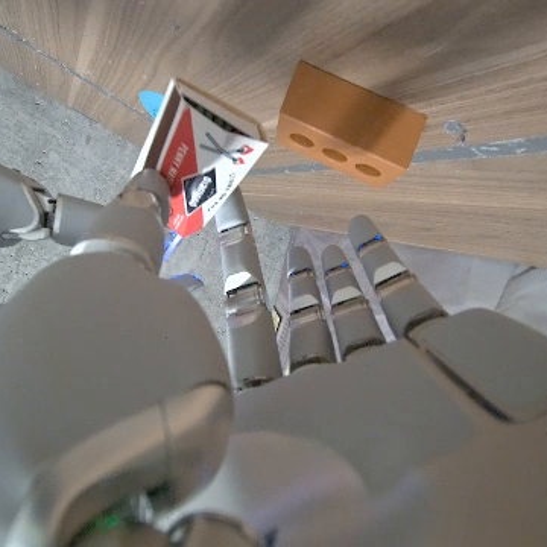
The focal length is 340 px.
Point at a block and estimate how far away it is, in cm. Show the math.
Location: (348, 128)
Opposite edges: (284, 99), (412, 156)
Apparent span = sqrt((412 - 284)^2 + (156 - 99)^2) = 140 px
True span: about 10.0 cm
Depth = focal length * true span / apparent span = 340 * 10.0 / 140 = 24.3 cm
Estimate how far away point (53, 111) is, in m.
0.661
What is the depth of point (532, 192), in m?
0.279
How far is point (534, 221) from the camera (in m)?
0.321
